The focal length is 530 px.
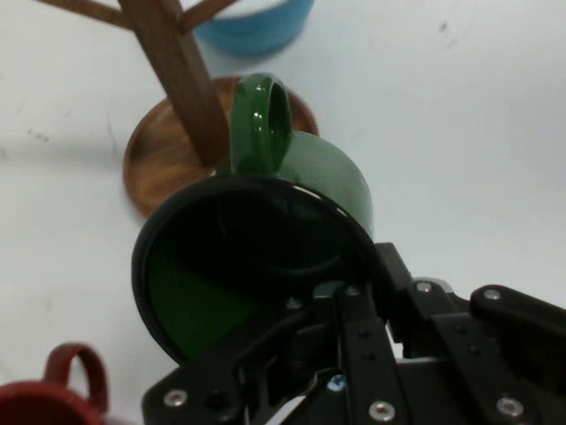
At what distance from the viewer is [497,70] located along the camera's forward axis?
424 millimetres

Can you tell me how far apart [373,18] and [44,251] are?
33.2cm

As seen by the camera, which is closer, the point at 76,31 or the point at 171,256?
the point at 171,256

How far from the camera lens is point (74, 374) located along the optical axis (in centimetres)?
34.2

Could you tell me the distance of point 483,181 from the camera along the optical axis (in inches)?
14.96

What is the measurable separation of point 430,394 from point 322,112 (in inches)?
13.50

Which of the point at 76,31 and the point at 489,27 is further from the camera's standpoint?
the point at 76,31

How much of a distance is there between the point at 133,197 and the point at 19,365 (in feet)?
0.449

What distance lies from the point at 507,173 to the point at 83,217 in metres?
0.314

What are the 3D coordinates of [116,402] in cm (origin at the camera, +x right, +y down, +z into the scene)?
(-10.6, 12.1, 34.1)

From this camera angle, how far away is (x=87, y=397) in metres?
0.329

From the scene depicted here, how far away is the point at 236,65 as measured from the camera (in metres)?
0.470

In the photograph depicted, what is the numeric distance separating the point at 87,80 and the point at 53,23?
0.093 m

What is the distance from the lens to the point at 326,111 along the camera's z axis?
0.429m

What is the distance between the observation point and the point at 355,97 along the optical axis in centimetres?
43.1

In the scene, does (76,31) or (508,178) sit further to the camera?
(76,31)

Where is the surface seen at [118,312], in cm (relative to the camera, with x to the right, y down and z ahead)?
(-11.4, 7.0, 37.0)

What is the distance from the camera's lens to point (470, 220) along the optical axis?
0.367m

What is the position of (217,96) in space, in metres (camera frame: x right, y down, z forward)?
(-0.046, -0.080, 0.374)

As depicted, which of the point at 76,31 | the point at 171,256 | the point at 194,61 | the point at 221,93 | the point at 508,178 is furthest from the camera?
the point at 76,31

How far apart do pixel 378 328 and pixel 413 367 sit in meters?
0.012

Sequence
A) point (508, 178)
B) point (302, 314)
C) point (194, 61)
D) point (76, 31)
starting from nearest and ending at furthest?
point (302, 314) → point (194, 61) → point (508, 178) → point (76, 31)

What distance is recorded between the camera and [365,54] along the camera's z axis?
452mm
